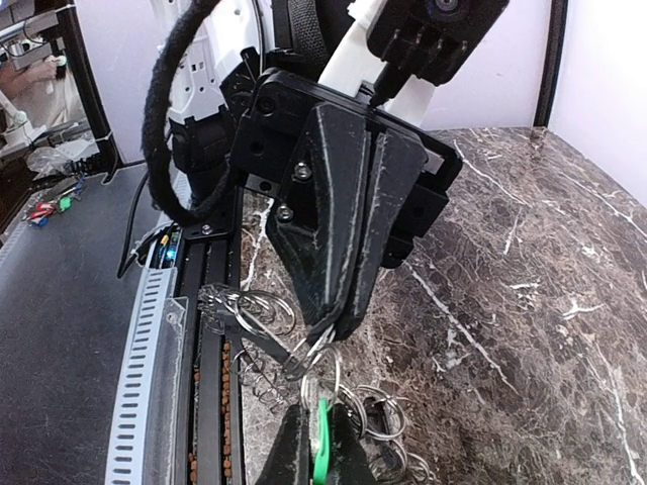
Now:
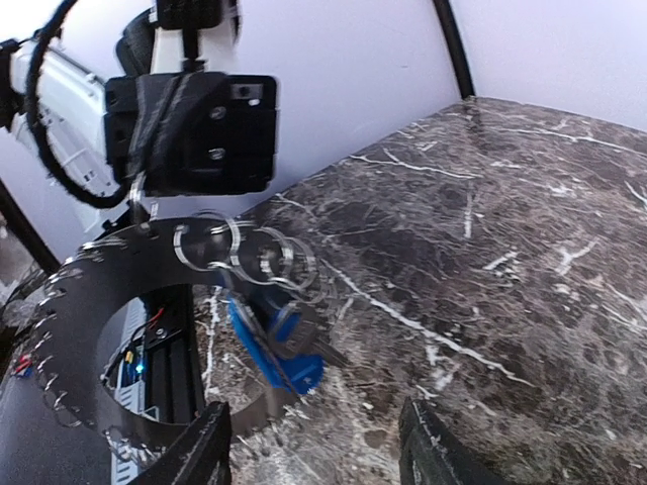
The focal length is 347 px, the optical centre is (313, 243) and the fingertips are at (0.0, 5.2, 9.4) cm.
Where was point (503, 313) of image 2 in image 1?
[514, 328]
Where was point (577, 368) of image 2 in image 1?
[552, 395]
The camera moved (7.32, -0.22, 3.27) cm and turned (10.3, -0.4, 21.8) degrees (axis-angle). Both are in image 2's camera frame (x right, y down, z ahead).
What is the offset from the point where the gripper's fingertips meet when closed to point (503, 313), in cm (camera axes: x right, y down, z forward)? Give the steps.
Same point in image 1: (514, 328)
Lens distortion: too large to triangulate
Depth by eye ≈ 25.8 cm
Right of the camera ≈ 16.0 cm
Down from the camera ≈ 5.9 cm
Offset = (right, down, depth) − fingertips = (16.0, 5.9, 25.8) − (0.0, 5.2, 9.4) = (16.0, 0.7, 16.4) cm
Between the fingers? no
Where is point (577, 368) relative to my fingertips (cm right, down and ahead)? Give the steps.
Same point in image 1: (552, 395)
Lens distortion: too large to triangulate
Depth by eye ≈ 18.9 cm
Right of the camera ≈ 19.1 cm
Down from the camera ≈ 9.0 cm
Offset = (right, down, depth) − fingertips = (19.1, 9.0, 18.9) − (0.0, 5.2, 9.4) = (19.1, 3.8, 9.5) cm
Between the fingers? no
